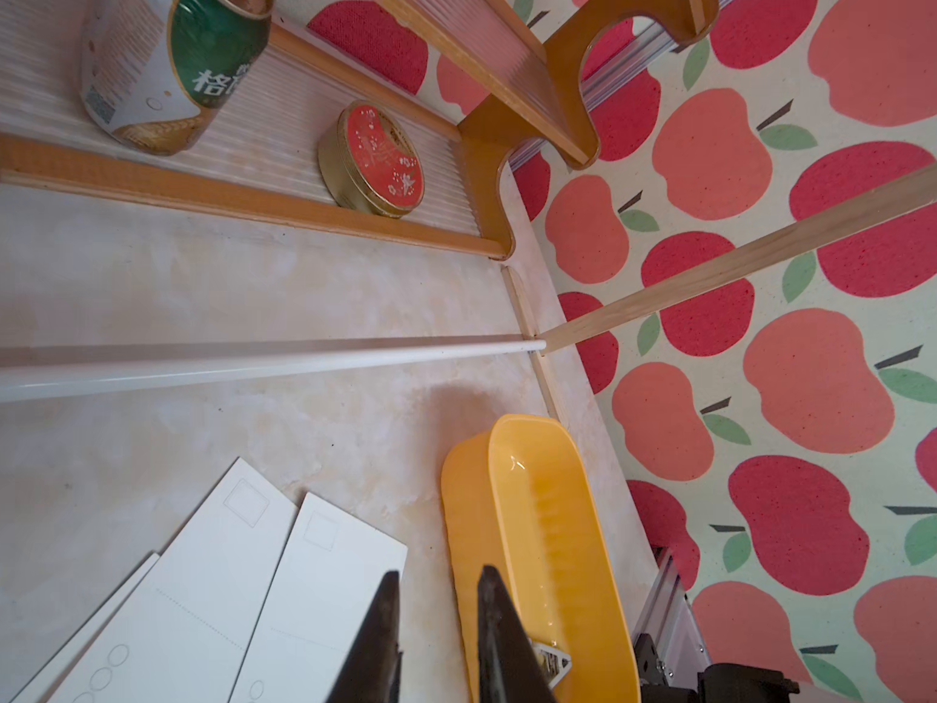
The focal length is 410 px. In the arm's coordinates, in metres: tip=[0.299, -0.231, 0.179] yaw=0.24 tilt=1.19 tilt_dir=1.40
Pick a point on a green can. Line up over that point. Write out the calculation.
Green can: at (169, 54)
Going straight down, the gripper lands at: (188, 605)
Gap right in the picture ≈ -0.098 m
Gap up in the picture ≈ 0.206 m
Picture right, in the arm's axes = (cos(yaw), sin(yaw)) = (cos(0.24), sin(0.24)) = (0.971, 0.238)
Picture up, in the arm's axes = (-sin(yaw), cos(yaw)) = (-0.238, 0.971)
Move = gap right × picture right + gap up × picture up = -0.098 × (0.971, 0.238) + 0.206 × (-0.238, 0.971) = (-0.144, 0.177) m
Target = tip + move = (0.299, -0.231) + (-0.144, 0.177) = (0.155, -0.054) m
Length of the move = √((-0.144)² + 0.177²) = 0.228 m
Lined up to begin with (within 0.02 m)? 0.228 ≥ 0.02, so no
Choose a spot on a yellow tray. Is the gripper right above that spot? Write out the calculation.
Yellow tray: at (516, 491)
Going straight down, the gripper lands at: (188, 605)
Gap right in the picture ≈ 0.284 m
Gap up in the picture ≈ 0.102 m
Picture right, in the arm's axes = (cos(yaw), sin(yaw)) = (cos(0.24), sin(0.24)) = (0.971, 0.238)
Picture up, in the arm's axes = (-sin(yaw), cos(yaw)) = (-0.238, 0.971)
Move = gap right × picture right + gap up × picture up = 0.284 × (0.971, 0.238) + 0.102 × (-0.238, 0.971) = (0.251, 0.167) m
Target = tip + move = (0.299, -0.231) + (0.251, 0.167) = (0.550, -0.064) m
Length of the move = √(0.251² + 0.167²) = 0.301 m
Lined up (within 0.02 m)? 0.301 ≥ 0.02, so no
